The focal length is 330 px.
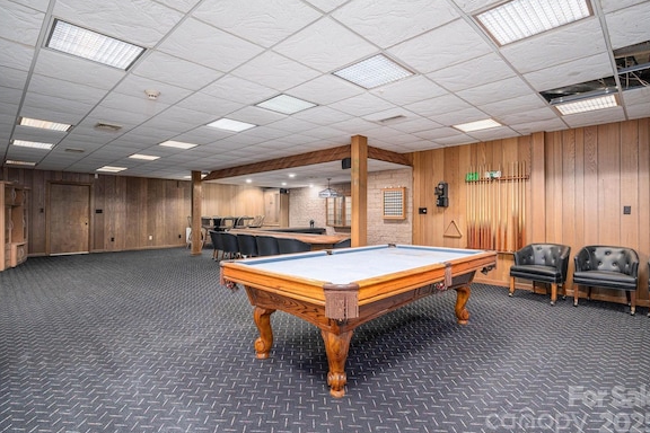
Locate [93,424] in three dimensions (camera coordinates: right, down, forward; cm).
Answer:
(-146, 131, 209)

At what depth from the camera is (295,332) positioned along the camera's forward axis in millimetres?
3774

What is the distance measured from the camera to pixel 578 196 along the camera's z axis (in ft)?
18.1

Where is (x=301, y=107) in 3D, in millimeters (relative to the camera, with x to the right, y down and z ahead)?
(-316, -1485, 4466)

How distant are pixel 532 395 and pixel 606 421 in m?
0.42

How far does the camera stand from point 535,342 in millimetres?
3483

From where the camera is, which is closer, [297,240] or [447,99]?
[447,99]

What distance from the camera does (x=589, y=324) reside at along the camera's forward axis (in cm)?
407

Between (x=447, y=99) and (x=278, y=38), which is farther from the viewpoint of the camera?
(x=447, y=99)

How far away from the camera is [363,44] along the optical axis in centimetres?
280

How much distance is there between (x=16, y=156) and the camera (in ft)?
25.8

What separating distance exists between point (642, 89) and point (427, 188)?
390 cm

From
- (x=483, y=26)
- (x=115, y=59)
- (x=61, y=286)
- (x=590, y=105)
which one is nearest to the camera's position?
(x=483, y=26)

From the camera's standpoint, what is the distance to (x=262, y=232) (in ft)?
28.1

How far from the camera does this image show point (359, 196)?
595cm

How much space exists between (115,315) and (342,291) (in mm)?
3689

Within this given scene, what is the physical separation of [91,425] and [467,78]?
4.31 meters

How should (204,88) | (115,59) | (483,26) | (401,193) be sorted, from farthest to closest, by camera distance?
(401,193)
(204,88)
(115,59)
(483,26)

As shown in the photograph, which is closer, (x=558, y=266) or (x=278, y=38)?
(x=278, y=38)

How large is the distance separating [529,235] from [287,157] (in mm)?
5461

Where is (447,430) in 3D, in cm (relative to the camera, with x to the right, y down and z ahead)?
(76, 133, 207)

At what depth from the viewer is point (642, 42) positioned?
275 cm

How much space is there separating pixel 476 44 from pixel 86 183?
12463mm
